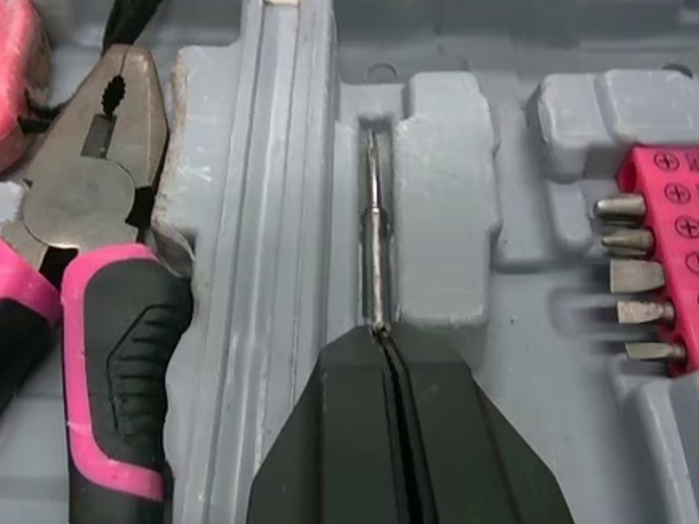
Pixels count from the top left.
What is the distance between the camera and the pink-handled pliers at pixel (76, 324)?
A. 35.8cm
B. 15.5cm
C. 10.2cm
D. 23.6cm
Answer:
C
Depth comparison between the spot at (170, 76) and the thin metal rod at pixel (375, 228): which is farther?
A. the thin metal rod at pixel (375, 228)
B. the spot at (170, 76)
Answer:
B
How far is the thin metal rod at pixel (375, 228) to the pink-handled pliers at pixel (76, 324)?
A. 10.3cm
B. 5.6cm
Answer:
B
